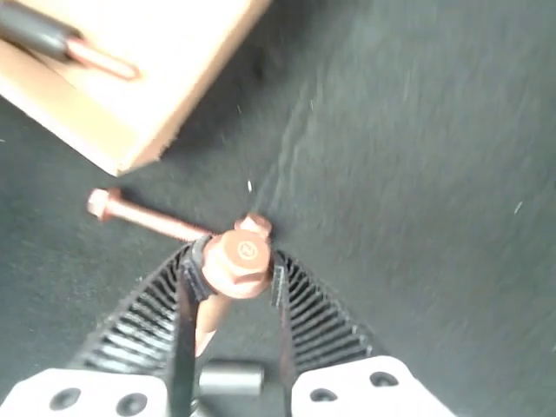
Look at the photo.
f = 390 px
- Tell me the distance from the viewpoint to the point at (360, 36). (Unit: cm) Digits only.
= 17.8
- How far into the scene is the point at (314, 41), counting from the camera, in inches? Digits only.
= 7.1
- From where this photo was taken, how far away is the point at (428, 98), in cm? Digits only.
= 18.1
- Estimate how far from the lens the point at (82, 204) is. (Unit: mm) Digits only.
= 216
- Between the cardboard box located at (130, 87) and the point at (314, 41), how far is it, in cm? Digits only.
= 9.5
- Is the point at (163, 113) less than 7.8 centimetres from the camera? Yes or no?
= no
